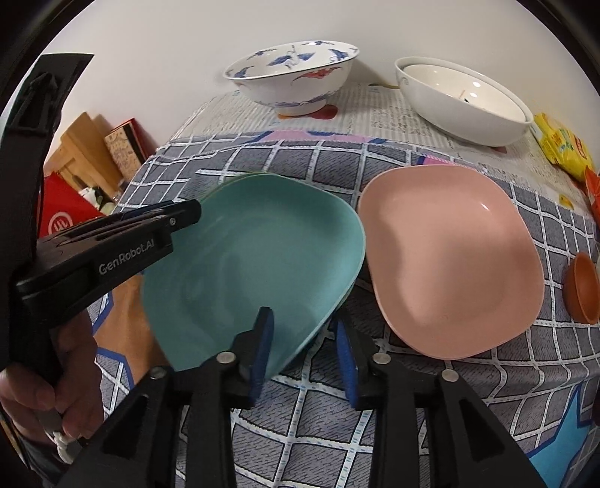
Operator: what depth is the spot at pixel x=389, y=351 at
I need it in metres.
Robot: 0.122 m.
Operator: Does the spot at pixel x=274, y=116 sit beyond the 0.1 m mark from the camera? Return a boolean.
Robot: True
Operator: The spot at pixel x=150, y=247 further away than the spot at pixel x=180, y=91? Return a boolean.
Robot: False
